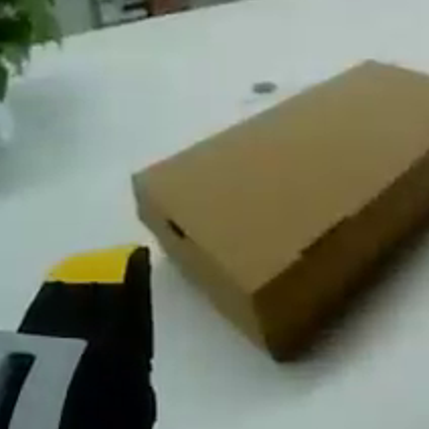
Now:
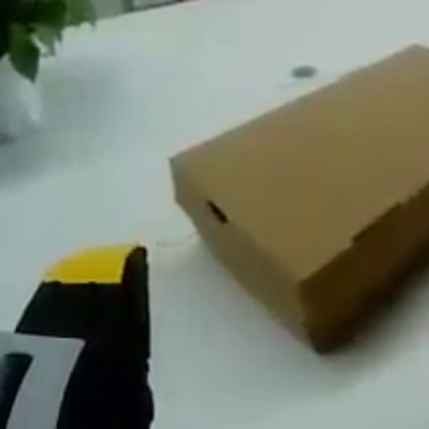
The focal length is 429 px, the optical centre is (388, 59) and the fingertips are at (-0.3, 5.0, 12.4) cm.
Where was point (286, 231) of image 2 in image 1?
[240, 245]
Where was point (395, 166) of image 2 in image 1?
[347, 179]
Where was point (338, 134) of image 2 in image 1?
[292, 150]
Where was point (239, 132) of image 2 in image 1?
[200, 148]
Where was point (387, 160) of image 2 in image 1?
[338, 175]
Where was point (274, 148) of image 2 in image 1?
[230, 165]
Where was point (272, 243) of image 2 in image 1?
[226, 257]
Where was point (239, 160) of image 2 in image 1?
[199, 177]
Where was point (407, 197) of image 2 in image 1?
[356, 210]
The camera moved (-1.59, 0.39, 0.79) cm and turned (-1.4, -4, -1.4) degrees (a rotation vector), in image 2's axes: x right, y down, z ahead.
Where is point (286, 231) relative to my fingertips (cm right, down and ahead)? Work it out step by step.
In image 1: (240, 245)
Lens distortion: too large to triangulate
Depth by eye ≈ 22.4 cm
Right of the camera ≈ -5.8 cm
Down from the camera ≈ 9.7 cm
From the fingertips = (right, down, depth) − fingertips = (-5.8, 9.7, 22.4) − (-0.3, 5.0, 12.4) = (-5.5, 4.7, 10.0) cm
Between the fingers? no
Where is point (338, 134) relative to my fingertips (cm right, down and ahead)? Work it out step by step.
In image 1: (292, 150)
Lens distortion: too large to triangulate
Depth by eye ≈ 31.9 cm
Right of the camera = (x − centre x) × depth / focal length = (338 − 388) × 31.9 / 429 = -3.7 cm
Down from the camera = (y − centre y) × depth / focal length = (134 − 59) × 31.9 / 429 = 5.6 cm
From the fingertips = (right, down, depth) − fingertips = (-3.7, 5.6, 31.9) − (-0.3, 5.0, 12.4) = (-3.4, 0.6, 19.5) cm
Between the fingers? no
